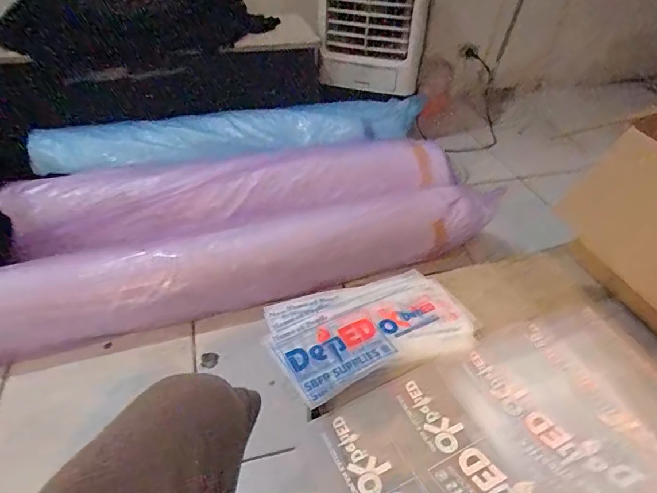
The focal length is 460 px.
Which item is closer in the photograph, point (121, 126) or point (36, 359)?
point (36, 359)

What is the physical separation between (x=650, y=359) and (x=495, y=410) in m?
0.27

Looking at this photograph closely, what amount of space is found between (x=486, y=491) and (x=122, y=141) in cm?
121.4

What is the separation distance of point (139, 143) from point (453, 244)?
0.93 m

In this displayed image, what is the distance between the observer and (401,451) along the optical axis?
0.52 m

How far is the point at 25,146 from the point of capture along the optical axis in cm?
124.0

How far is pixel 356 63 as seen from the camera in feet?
5.41

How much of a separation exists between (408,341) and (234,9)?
128.2 cm

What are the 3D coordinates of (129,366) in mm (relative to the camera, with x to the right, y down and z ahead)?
(-446, 269, 1032)

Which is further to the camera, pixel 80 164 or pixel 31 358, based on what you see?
pixel 80 164

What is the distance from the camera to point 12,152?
1253 mm

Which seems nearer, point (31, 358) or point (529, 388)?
point (529, 388)

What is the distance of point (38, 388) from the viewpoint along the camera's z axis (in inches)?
37.49

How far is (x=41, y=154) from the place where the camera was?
4.118 feet

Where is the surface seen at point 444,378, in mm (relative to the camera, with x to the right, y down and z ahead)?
(147, 168, 583)

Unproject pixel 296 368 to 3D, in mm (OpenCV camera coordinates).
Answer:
(-40, 150, 565)

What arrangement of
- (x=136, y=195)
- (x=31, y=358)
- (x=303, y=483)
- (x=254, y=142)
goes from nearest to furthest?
(x=303, y=483), (x=31, y=358), (x=136, y=195), (x=254, y=142)

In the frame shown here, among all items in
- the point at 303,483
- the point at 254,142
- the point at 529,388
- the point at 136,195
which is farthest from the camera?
the point at 254,142

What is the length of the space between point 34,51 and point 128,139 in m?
0.30

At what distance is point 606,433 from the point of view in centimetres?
52.8

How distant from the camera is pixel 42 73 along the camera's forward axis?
112.3 cm

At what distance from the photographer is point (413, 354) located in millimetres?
594

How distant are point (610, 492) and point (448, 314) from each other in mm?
269
